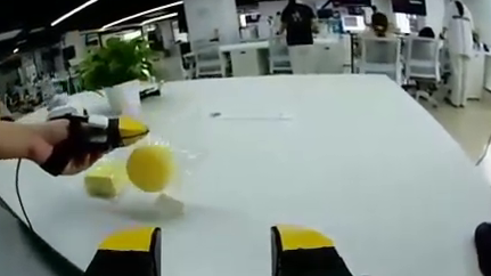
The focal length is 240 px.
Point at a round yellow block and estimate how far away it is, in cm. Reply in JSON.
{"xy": [150, 163], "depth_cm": 35.0}
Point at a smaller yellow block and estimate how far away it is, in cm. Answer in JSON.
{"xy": [105, 180], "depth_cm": 41.8}
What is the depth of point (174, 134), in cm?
67.7
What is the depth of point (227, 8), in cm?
546.1
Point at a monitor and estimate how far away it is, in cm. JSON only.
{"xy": [403, 1], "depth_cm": 225.6}
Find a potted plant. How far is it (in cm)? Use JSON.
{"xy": [115, 69], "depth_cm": 87.3}
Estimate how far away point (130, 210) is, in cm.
38.0
